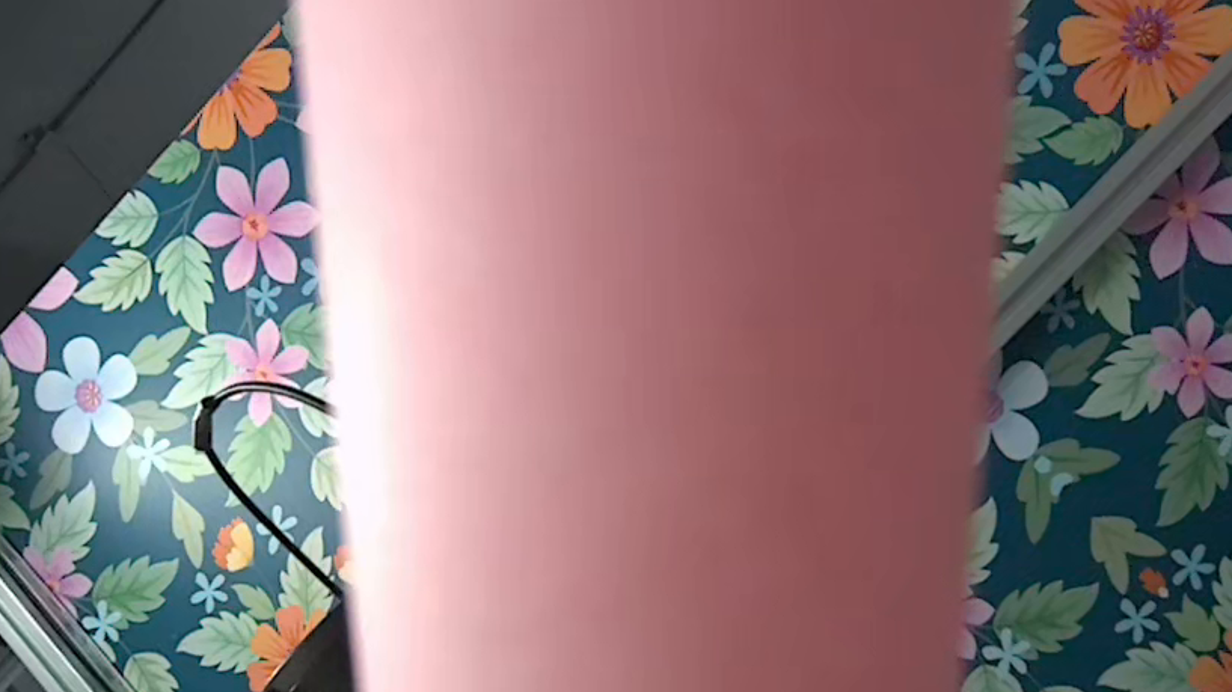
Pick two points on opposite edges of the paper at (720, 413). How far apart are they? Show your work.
Physical size ~ 3.8 cm
Opposite edges: (340, 413), (983, 413)
Apparent size = 983 - 340 = 643 px
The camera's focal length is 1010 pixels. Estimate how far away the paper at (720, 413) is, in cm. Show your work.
Depth = focal length * physical size / apparent size = 1010 * 3.8 / 643 = 6.0 cm
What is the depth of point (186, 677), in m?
0.825
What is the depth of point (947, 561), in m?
0.060
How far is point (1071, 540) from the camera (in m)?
0.741
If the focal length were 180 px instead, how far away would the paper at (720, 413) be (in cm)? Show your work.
Depth = focal length * physical size / apparent size = 180 * 3.8 / 643 = 1.1 cm
